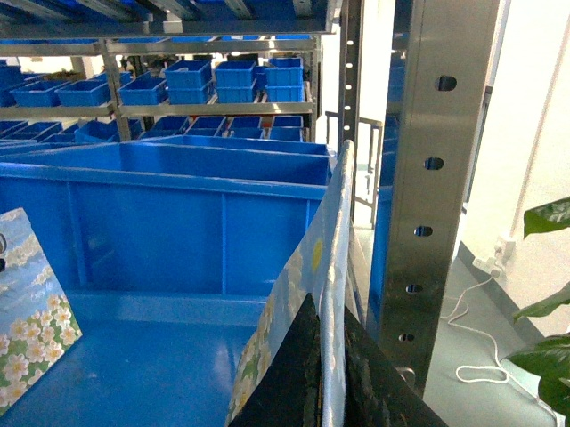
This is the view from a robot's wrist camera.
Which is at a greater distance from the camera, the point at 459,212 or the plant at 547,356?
the plant at 547,356
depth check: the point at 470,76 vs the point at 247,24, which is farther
the point at 247,24
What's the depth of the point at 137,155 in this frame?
78 centimetres
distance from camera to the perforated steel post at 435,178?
23 centimetres
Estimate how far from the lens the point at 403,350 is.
30 centimetres
